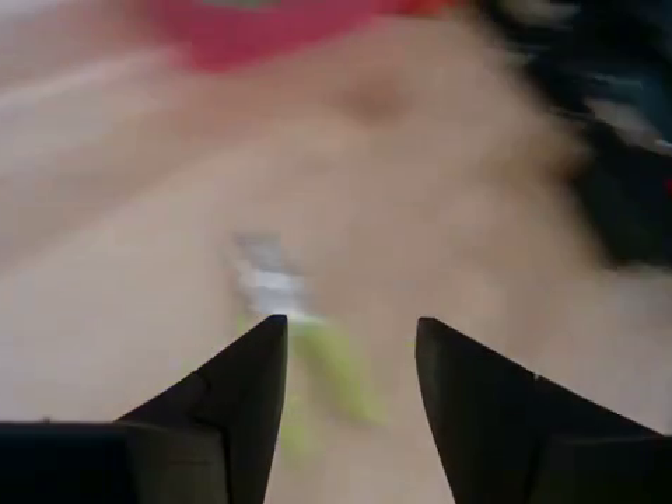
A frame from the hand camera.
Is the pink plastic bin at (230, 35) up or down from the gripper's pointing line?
Move the gripper up.
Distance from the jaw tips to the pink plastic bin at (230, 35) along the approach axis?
26.2 centimetres or so.
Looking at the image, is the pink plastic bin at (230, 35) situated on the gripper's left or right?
I'd say left.
